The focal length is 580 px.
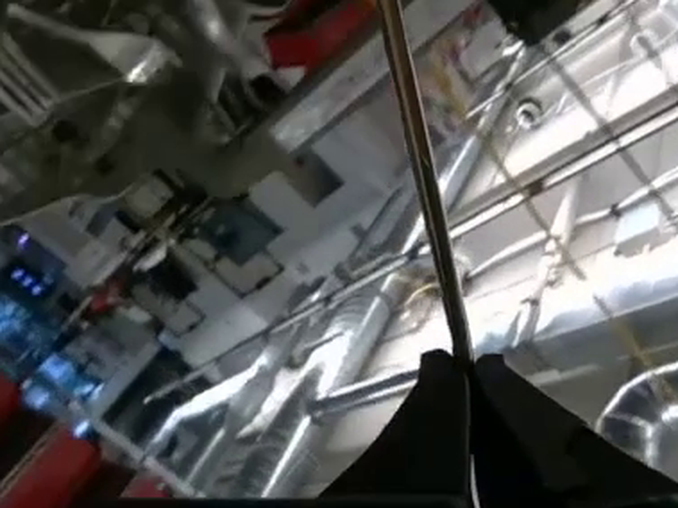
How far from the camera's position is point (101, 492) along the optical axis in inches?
82.04

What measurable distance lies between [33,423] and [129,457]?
33.8 cm

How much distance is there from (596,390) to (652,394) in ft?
2.10

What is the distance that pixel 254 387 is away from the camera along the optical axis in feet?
15.97

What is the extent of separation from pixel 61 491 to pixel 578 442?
2.31 meters

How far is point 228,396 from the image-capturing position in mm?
4875

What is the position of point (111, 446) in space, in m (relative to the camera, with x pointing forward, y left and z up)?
(2.178, 0.819, -0.701)

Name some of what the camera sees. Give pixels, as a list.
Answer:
- thin knife (414,151)

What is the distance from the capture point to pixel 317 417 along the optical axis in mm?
4475

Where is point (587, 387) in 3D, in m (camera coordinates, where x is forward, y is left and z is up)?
(2.888, -1.305, -0.700)

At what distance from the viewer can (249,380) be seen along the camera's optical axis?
4.86 meters

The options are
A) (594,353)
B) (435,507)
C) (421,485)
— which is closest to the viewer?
(435,507)

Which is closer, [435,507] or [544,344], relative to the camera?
[435,507]

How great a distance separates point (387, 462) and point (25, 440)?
7.465 ft

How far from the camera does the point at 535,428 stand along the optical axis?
0.07 m

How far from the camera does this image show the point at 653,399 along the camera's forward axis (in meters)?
2.20

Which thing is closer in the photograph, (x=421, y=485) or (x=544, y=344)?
(x=421, y=485)

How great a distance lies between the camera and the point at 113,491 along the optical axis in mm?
2090
